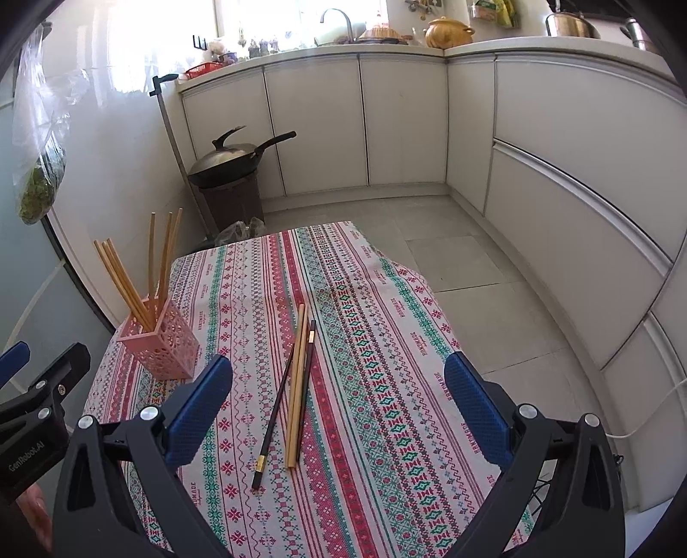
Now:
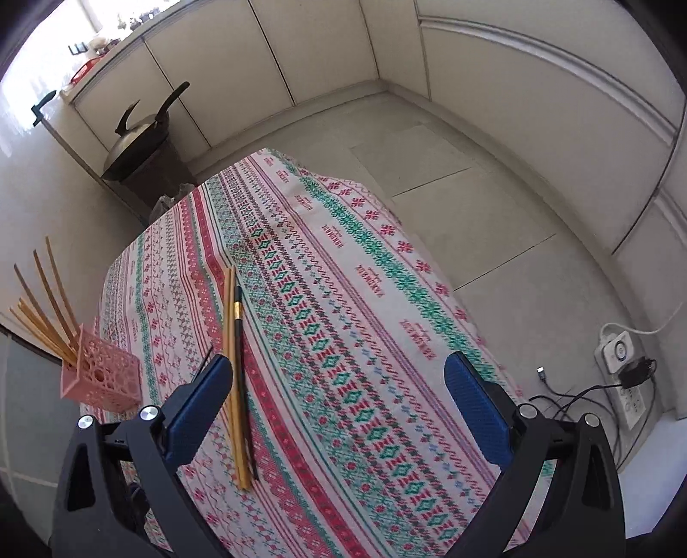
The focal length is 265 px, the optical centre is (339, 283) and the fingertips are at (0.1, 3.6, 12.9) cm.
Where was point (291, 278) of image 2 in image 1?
[363, 327]
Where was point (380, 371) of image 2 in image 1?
[415, 401]
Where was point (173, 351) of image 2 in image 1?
[243, 349]
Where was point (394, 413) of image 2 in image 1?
[419, 430]
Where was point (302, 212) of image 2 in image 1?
[378, 284]
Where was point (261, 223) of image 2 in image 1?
[345, 281]
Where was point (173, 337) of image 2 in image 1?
[245, 339]
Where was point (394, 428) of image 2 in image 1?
[417, 440]
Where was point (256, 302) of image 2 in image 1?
[331, 335]
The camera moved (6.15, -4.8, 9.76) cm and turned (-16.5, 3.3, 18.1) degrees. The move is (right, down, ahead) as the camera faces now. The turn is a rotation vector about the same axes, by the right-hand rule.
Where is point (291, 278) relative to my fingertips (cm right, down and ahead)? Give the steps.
Same point in image 1: (363, 327)
Lens distortion: small
Corrected for the turn = (363, 327) rotated by (16.5, -3.3, -18.1) degrees = (348, 244)
Shift in x = 348 - 291 = 57 px
Pixels from centre = 348 - 339 = 9 px
Depth = (focal length · move right - pixels from centre · move ahead) / shift = (265 · 6.15 - 9 · 9.76) / 57 = (1629.75 - 87.84) / 57 = 1541.91 / 57 = 27.1 cm
Right of the camera = (x - centre x) · depth / focal length = (291 - 339) · 27.1 / 265 = -4.9 cm
Down from the camera = (y - centre y) · depth / focal length = (278 - 283) · 27.1 / 265 = -0.5 cm
From the fingertips = (right, down, depth) - fingertips = (-4.9, -0.5, 27.1) - (0.1, 3.6, 12.9) = (-5.0, -4.1, 14.2) cm
If I closed now, would that point be between the fingertips? no
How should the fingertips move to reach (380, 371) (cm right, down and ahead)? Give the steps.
Same point in image 1: (415, 401)
Lens distortion: too large to triangulate
Depth ≈ 20.0 cm
Right of the camera ≈ 3.3 cm
Down from the camera ≈ 6.9 cm
From the fingertips = (right, down, depth) - fingertips = (3.3, 6.9, 20.0) - (0.1, 3.6, 12.9) = (3.2, 3.3, 7.1) cm
If I closed now, would that point be between the fingertips? no
